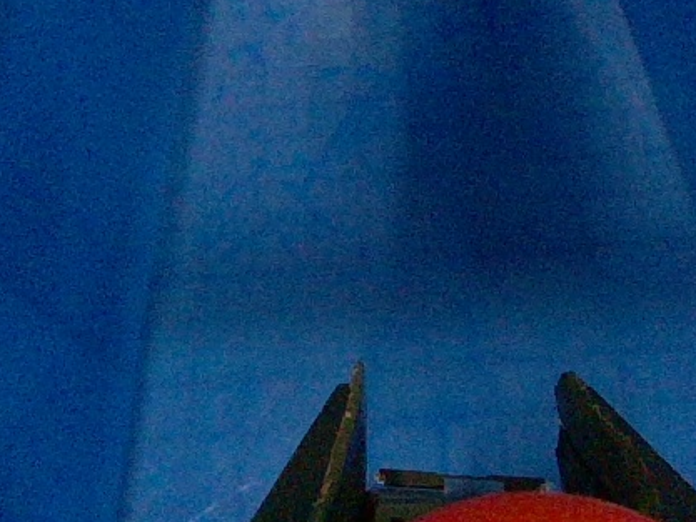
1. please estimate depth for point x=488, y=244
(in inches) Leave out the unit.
14.0
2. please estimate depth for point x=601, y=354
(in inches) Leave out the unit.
12.3
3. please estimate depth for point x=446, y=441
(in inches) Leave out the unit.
11.9
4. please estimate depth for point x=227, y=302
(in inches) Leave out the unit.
13.9
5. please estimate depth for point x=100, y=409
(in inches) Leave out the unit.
13.6
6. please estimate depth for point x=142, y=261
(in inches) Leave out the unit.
14.3
